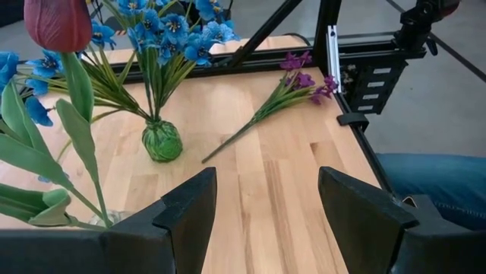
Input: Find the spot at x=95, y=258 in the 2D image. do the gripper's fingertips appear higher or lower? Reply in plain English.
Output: In the 2D image, the gripper's fingertips appear higher than the spot at x=95, y=258.
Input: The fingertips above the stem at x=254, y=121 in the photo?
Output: No.
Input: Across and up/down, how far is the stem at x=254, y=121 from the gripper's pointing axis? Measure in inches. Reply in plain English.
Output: The in-plane displacement from the gripper axis to the stem at x=254, y=121 amounts to 0.3 in to the right and 3.2 in down.
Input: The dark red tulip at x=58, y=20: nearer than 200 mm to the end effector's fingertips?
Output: yes
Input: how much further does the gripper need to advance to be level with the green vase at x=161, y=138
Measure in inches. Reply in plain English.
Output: Along the tool axis, the green vase at x=161, y=138 sits beyond the tool tip by 11.8 in.
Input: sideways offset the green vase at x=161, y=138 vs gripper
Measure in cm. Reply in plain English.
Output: To line the gripper up with the green vase at x=161, y=138, it needs to move 15.5 cm to the left.
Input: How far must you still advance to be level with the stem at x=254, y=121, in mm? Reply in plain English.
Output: The along-axis distance from the fingertips to the stem at x=254, y=121 works out to 391 mm.
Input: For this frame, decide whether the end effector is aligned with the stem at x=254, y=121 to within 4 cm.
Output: no
